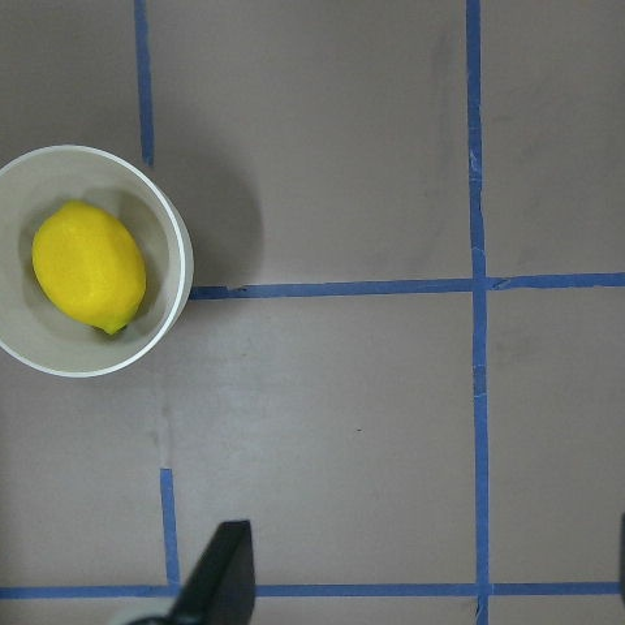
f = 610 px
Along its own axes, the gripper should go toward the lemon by 212 mm to the left and 60 mm up.
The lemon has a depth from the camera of 405 mm.
